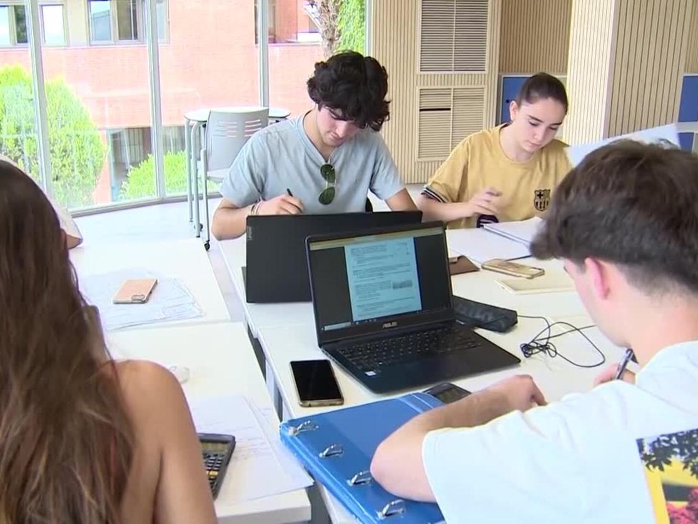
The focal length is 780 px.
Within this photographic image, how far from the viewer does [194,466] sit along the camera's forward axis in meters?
1.03

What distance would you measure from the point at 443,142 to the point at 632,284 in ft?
20.2

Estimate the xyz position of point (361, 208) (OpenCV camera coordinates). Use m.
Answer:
(0.04, -0.19, 2.75)

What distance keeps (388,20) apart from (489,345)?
526cm

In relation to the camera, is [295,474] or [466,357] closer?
[295,474]

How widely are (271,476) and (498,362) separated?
622mm

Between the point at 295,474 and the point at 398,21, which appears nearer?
the point at 295,474

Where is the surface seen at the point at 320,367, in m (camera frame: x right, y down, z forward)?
(-0.06, 0.23, 1.69)

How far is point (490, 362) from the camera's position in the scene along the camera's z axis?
1720 mm

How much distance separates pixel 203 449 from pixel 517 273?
1.30m

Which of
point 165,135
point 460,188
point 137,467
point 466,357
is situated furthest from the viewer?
point 165,135

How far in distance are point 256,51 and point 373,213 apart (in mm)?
4836

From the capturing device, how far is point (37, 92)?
565 cm

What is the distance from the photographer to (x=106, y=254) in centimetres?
253

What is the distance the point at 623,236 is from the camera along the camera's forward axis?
1050 mm

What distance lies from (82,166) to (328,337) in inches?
188

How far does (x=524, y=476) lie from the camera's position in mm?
971

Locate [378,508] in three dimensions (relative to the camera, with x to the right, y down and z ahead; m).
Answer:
(0.04, 0.37, 1.17)

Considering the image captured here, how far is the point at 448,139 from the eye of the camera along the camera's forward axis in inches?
279

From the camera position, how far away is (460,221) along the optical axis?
9.97ft

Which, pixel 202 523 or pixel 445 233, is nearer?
pixel 202 523

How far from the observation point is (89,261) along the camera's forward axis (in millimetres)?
2469

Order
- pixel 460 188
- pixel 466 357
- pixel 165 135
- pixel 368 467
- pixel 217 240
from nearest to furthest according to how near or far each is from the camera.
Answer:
pixel 368 467, pixel 466 357, pixel 217 240, pixel 460 188, pixel 165 135
